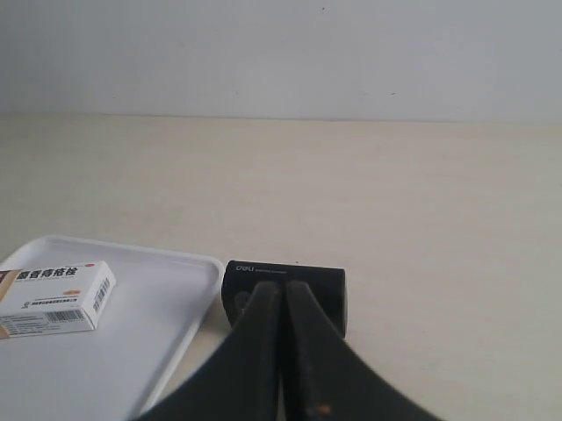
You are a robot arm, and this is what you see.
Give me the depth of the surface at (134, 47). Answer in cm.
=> approx. 69.1 centimetres
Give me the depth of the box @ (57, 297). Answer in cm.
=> approx. 39.5 centimetres
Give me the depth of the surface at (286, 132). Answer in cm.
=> approx. 65.8 centimetres
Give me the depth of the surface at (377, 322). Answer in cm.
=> approx. 36.4 centimetres
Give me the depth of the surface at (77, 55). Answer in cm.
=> approx. 74.0 centimetres
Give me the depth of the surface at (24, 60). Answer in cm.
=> approx. 78.4 centimetres
